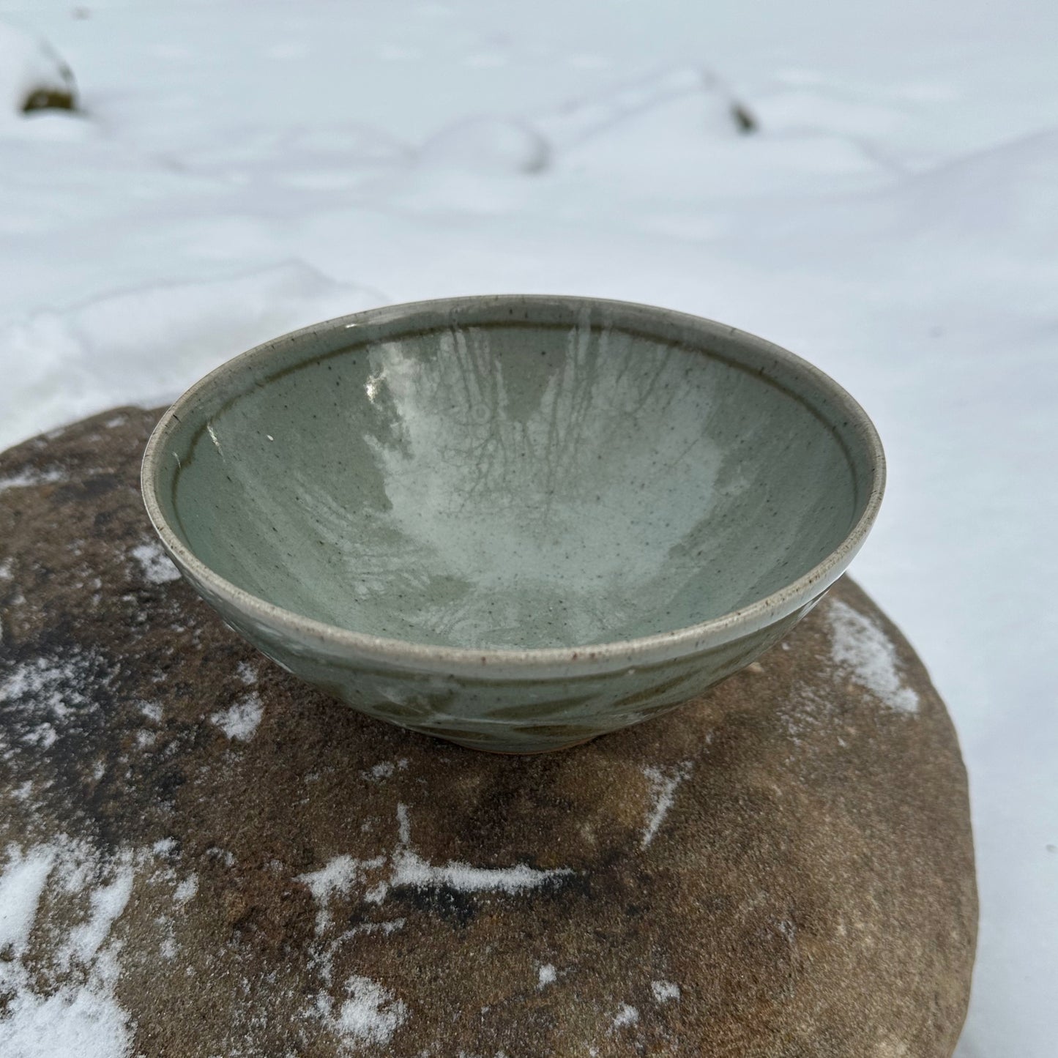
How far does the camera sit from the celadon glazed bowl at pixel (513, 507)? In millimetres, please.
386 mm
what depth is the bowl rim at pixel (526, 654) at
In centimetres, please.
24.2 cm
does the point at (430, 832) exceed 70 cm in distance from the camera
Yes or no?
no
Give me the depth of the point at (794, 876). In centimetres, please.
32.7 cm
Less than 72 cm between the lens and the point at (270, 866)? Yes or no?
yes
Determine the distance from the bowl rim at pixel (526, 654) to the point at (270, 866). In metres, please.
0.113 m
